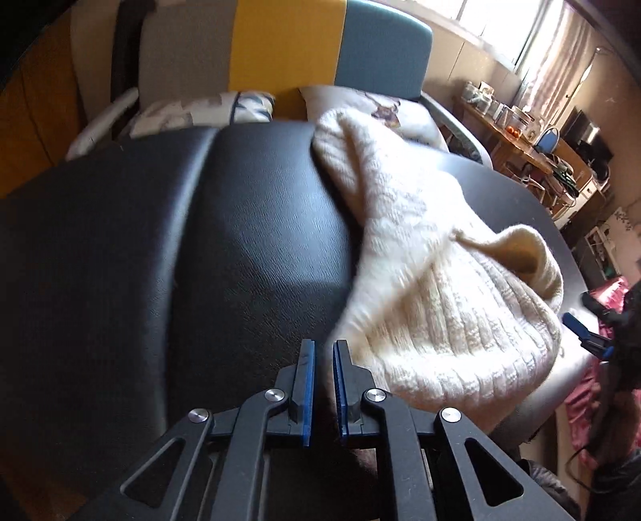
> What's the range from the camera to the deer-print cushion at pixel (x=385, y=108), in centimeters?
63.5cm
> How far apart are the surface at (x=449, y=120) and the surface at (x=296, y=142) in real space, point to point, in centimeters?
67.2cm
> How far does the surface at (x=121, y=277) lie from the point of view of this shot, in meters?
0.178m
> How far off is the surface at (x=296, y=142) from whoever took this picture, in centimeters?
32.5cm
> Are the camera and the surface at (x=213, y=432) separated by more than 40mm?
yes
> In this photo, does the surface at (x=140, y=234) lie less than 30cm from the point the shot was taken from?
yes
